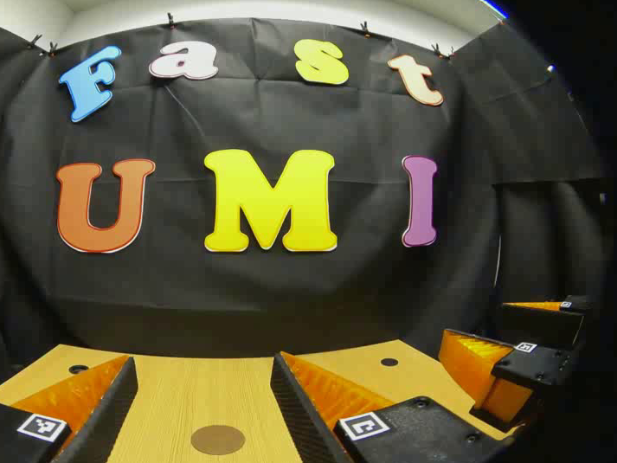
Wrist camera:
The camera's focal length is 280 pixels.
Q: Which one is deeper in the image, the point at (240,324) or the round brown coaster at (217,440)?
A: the point at (240,324)
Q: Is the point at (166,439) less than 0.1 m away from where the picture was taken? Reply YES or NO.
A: NO
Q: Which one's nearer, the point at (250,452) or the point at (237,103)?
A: the point at (250,452)
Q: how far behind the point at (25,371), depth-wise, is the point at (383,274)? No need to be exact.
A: 0.50 m
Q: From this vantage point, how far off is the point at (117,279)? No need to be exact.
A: 0.54 m
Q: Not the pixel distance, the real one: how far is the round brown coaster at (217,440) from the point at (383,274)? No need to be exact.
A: 0.62 m
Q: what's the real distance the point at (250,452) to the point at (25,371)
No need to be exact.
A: 0.52 m
